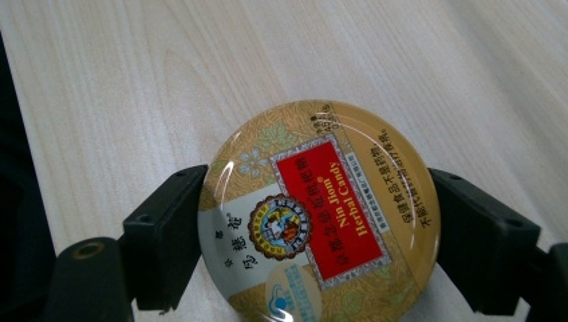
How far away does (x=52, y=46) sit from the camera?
0.434 ft

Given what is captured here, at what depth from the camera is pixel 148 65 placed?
12.6 centimetres

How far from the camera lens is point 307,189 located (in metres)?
0.073

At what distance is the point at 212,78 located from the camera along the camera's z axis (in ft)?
0.403

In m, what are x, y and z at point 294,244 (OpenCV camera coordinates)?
(0.003, 0.020, 0.070)

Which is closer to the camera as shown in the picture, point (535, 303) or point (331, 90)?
point (535, 303)

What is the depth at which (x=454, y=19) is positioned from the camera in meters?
0.123

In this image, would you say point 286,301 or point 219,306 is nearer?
point 286,301

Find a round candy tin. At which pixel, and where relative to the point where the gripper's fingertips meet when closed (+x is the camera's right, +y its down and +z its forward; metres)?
[320, 213], offset (0.000, 0.006, -0.041)

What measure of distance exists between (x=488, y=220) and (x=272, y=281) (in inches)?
1.97

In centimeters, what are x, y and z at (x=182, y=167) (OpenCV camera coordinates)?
(-3.9, 0.2, 11.4)

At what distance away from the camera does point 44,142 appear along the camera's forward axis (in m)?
0.120

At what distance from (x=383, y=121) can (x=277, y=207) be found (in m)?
0.036

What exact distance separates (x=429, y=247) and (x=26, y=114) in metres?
0.161

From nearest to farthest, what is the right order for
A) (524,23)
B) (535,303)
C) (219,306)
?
(535,303), (219,306), (524,23)

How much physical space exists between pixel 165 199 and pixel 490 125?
0.387 ft

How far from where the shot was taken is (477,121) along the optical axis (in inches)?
4.40

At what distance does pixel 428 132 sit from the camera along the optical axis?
112 millimetres
